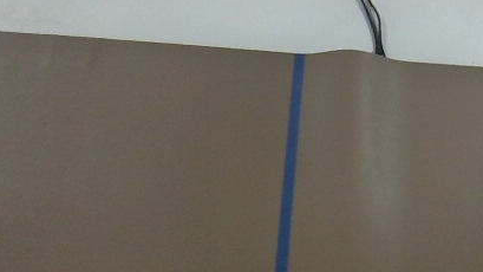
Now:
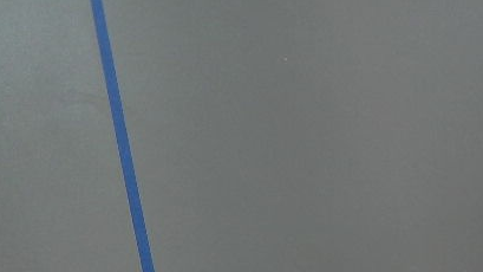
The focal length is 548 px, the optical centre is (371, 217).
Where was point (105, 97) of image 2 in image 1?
out of view
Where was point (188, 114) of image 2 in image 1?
out of view
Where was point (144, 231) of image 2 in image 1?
out of view
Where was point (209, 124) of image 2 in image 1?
out of view
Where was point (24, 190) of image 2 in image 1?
out of view
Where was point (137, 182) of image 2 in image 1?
out of view
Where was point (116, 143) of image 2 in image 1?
out of view
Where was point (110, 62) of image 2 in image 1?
out of view
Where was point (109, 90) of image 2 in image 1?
out of view
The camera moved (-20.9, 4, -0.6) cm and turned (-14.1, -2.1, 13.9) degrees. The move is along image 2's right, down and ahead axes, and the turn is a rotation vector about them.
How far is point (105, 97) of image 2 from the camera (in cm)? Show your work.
Same point in image 1: out of view, so can't triangulate
Estimated depth ≈ 48.1 cm
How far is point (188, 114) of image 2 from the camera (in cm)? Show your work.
Same point in image 1: out of view, so can't triangulate
Estimated depth ≈ 47.7 cm
